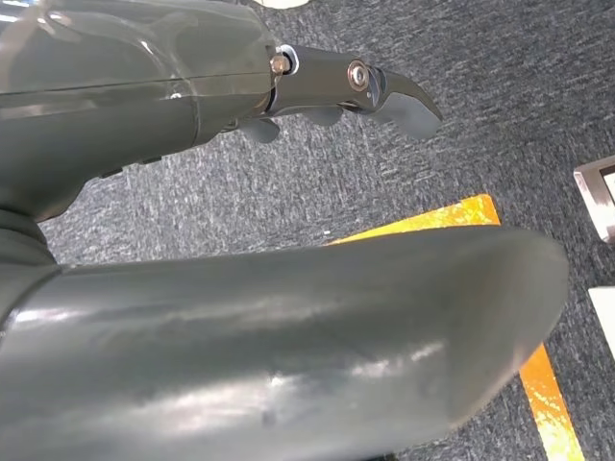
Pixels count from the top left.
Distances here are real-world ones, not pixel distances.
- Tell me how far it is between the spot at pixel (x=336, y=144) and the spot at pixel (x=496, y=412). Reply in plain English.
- Measured point to point, the spot at pixel (x=336, y=144) and the spot at pixel (x=496, y=412) are 46.8 cm apart.
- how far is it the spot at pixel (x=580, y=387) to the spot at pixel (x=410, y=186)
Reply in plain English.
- Measured point to point, the spot at pixel (x=580, y=387) and the spot at pixel (x=410, y=186) are 36.1 cm apart.
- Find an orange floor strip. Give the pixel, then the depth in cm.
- (x=543, y=385), 54.3 cm
